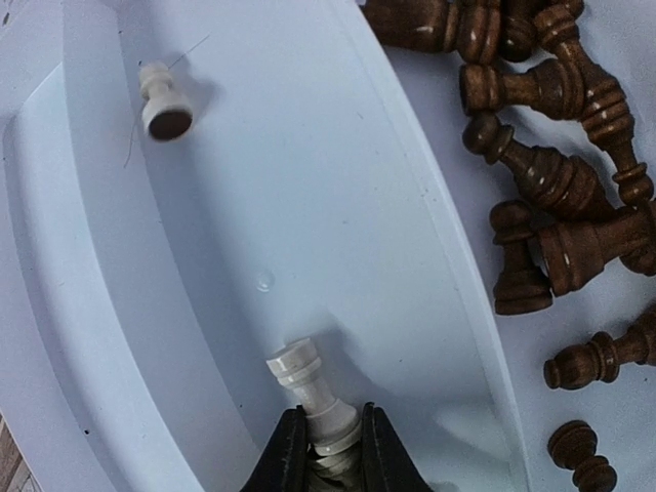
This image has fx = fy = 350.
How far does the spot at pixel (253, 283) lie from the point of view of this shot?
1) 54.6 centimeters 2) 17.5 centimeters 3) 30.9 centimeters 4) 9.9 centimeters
4) 9.9 centimeters
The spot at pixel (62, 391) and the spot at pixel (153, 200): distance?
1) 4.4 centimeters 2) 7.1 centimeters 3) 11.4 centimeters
3) 11.4 centimeters
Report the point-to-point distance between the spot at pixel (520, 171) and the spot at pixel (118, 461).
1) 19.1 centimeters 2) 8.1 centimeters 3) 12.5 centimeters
1) 19.1 centimeters
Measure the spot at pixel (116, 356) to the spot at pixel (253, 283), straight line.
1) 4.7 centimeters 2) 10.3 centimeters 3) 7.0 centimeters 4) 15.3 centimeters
3) 7.0 centimeters
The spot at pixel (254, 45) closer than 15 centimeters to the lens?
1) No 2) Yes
2) Yes
